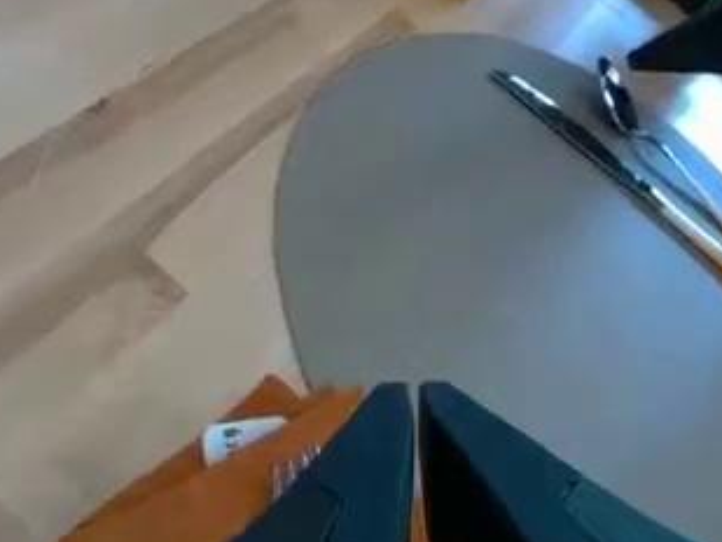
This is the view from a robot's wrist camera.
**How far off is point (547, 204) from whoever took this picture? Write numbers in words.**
Forty-two centimetres

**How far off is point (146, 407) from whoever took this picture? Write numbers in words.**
Twenty-six centimetres

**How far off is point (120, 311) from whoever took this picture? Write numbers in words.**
Twenty-seven centimetres

